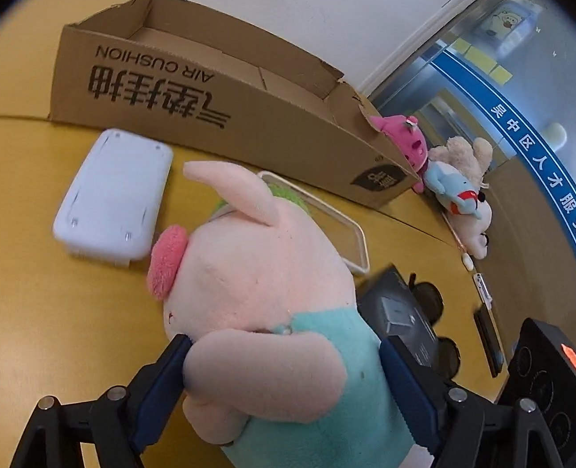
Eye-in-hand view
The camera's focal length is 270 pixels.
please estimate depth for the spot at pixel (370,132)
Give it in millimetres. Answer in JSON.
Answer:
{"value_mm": 445}
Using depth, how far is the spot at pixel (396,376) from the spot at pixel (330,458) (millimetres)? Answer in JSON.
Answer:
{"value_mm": 38}
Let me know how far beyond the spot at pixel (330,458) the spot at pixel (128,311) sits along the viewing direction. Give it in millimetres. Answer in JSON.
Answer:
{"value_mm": 67}
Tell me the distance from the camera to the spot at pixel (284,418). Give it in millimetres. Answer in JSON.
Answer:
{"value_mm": 72}
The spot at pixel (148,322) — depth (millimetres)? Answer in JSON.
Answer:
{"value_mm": 140}
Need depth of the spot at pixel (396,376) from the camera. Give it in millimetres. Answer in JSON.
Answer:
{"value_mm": 83}
